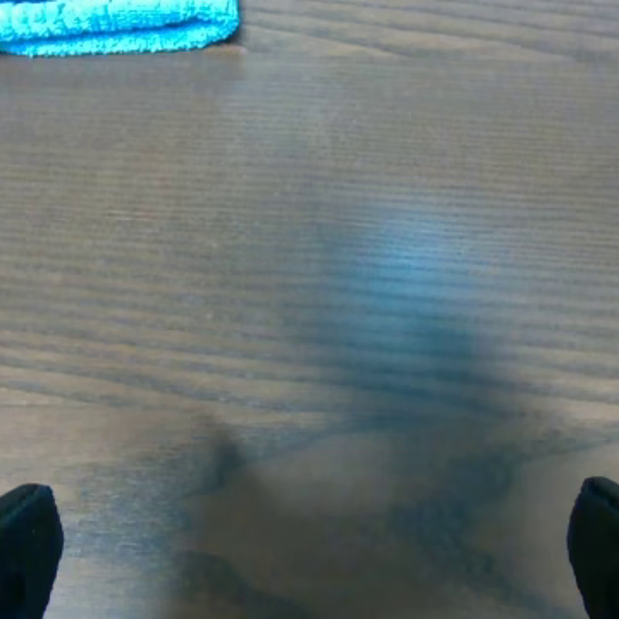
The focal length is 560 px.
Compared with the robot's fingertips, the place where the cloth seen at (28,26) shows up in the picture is higher.
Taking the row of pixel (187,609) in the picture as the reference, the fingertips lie above it.
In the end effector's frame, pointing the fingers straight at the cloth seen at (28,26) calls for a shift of 12.5 cm to the left and 7.7 cm up.
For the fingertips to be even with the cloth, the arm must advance 21.1 cm.
